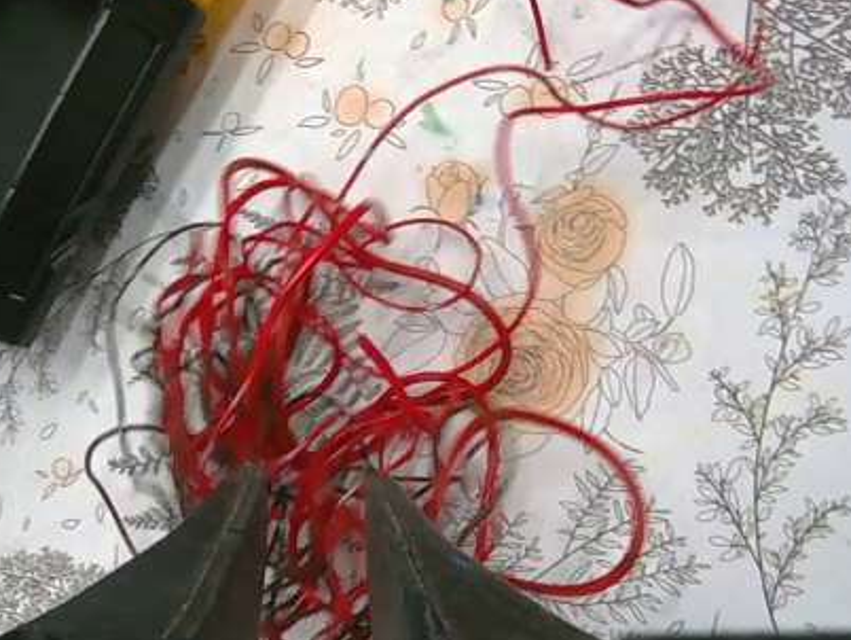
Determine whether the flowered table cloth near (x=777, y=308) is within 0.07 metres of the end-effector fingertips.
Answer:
no
